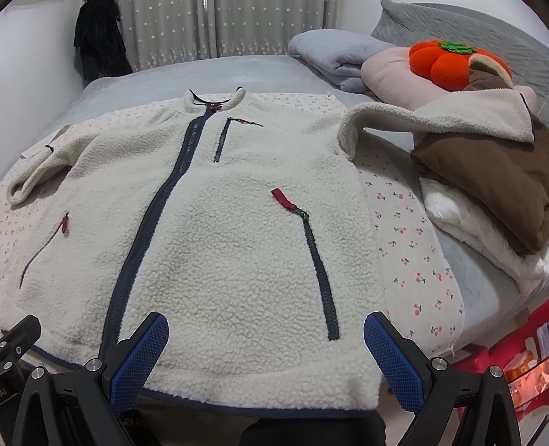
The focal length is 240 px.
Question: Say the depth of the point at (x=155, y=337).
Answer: 9.1 cm

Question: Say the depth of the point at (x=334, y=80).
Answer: 74.4 cm

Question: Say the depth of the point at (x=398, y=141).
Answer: 47.4 cm

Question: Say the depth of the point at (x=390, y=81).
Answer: 55.6 cm

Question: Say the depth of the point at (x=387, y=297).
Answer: 22.4 cm

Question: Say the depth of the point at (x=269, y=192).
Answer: 30.9 cm

